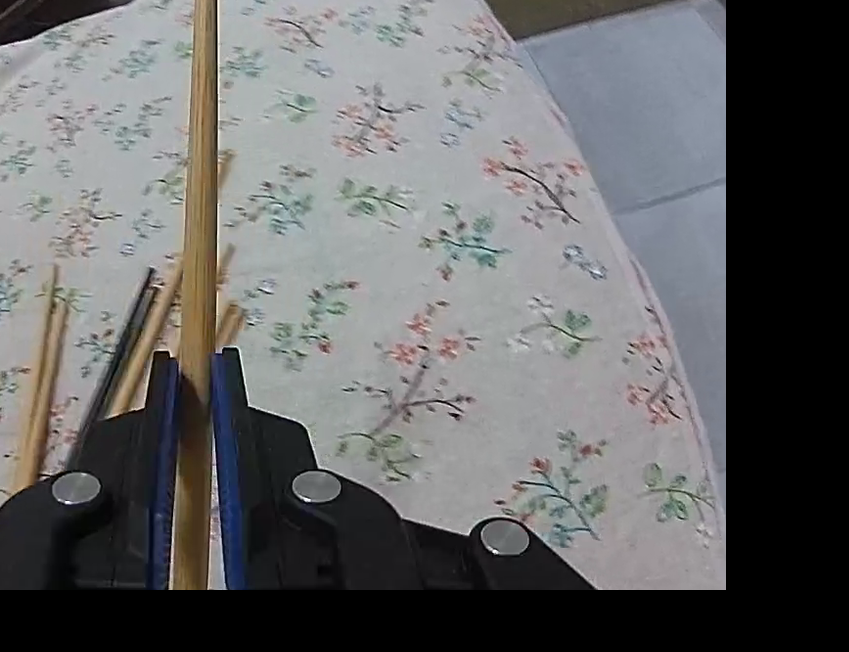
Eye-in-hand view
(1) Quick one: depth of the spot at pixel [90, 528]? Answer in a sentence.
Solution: The camera sees the spot at pixel [90, 528] at a depth of 0.069m.
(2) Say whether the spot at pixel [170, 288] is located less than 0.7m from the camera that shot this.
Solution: yes
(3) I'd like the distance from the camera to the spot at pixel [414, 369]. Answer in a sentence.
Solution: The image puts the spot at pixel [414, 369] at a depth of 0.271m.
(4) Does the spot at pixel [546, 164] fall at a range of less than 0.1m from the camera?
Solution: no
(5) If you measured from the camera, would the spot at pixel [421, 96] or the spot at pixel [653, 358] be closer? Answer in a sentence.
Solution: The nearer to the camera, of the spot at pixel [421, 96] and the spot at pixel [653, 358], is the spot at pixel [653, 358].
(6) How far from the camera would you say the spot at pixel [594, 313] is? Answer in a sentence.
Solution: From the viewpoint of this photo, the spot at pixel [594, 313] is 0.259m away.
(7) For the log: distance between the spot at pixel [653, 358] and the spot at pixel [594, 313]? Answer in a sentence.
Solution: Going straight from the spot at pixel [653, 358] to the spot at pixel [594, 313] covers 0.035m.
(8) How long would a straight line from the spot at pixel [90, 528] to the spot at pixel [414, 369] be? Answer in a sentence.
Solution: Going straight from the spot at pixel [90, 528] to the spot at pixel [414, 369] covers 0.209m.
